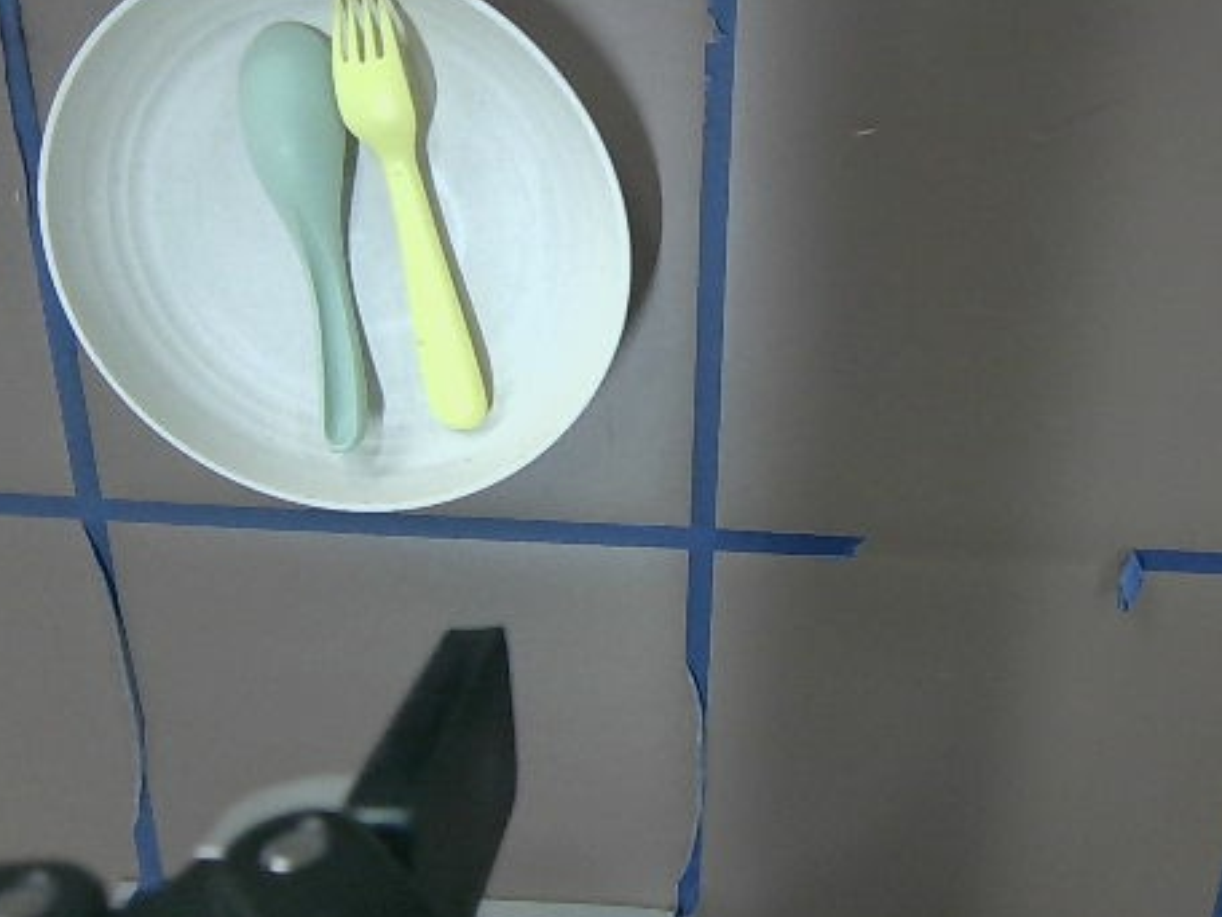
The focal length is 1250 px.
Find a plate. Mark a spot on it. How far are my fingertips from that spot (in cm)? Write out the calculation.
Where the fingertips would meet: pixel (884, 651), depth ≈ 15.9 cm
Plate: pixel (172, 258), depth ≈ 44.1 cm
Forward = object depth - fingertip depth = 44.1 - 15.9 = 28.2 cm
Right of the fingertips ≈ -23.0 cm
Down from the fingertips ≈ -7.0 cm
Straight-line distance = √(forward² + right² + down²) = √(28.2² + (-23.0)² + (-7.0)²) = 37.1 cm
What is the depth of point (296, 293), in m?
0.45
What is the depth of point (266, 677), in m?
0.52
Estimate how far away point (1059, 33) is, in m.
0.42
